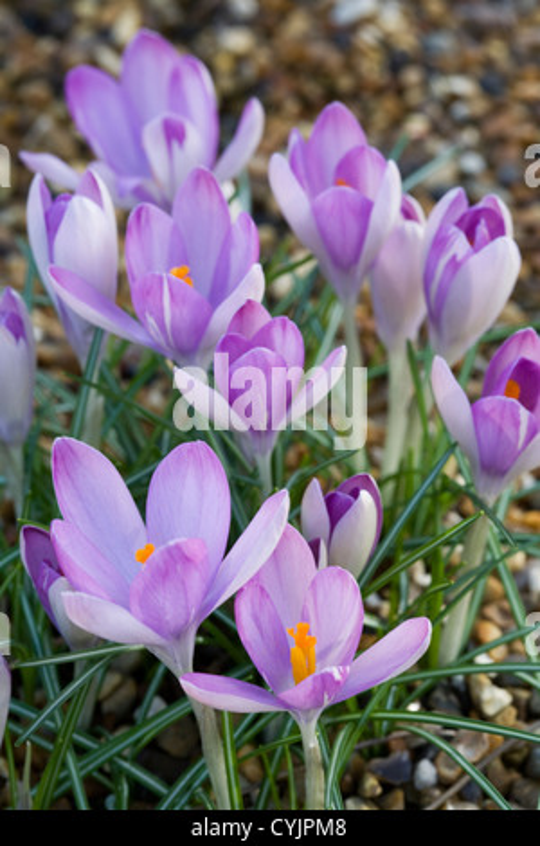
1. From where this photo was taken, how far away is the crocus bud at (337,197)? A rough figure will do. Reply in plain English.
380 mm or so.
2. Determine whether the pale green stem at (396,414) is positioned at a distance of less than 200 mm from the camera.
no
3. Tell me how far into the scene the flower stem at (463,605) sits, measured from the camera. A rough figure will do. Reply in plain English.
I'd say 398 mm.
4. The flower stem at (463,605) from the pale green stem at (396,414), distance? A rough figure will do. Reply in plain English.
Estimated: 52 mm.
